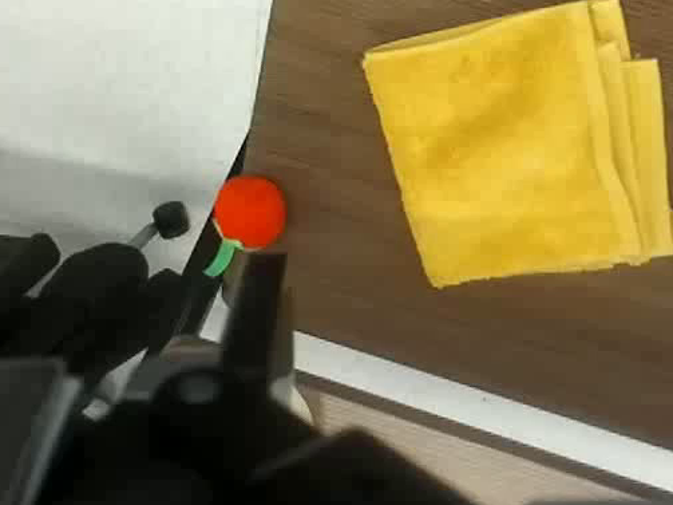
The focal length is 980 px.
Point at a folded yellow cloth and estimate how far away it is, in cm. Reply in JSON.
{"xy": [522, 148], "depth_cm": 66.9}
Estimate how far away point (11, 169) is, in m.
1.67
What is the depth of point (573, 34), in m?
0.63
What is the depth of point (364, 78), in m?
0.69
